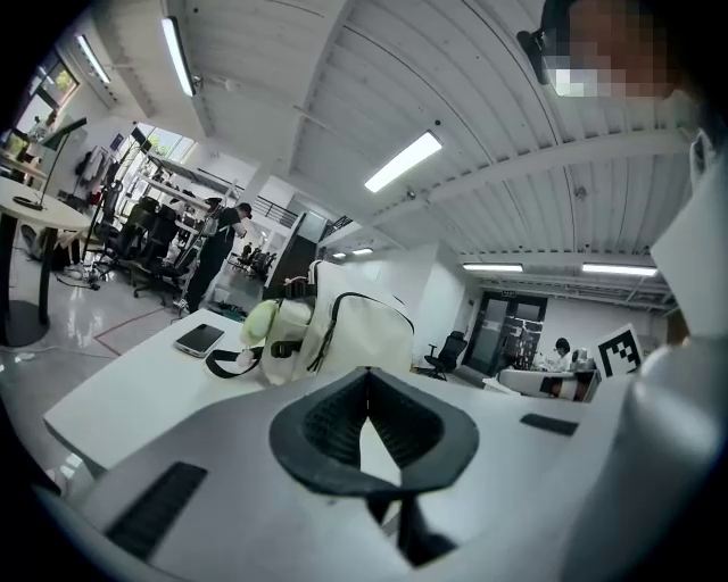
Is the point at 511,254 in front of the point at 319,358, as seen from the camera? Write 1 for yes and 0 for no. 0
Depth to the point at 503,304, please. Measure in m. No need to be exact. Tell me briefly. Estimated at 4.1 m.
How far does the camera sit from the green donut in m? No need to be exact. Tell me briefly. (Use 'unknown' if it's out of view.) unknown
